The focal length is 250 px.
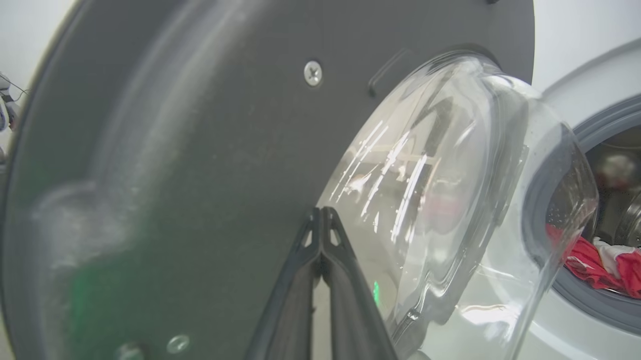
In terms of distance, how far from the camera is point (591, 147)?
284 mm

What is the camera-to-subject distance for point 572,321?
0.377 m

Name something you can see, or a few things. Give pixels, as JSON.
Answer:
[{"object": "washing machine door", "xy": [401, 165]}]

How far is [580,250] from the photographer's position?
396mm

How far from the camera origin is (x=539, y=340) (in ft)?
1.335

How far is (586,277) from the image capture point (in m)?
0.381
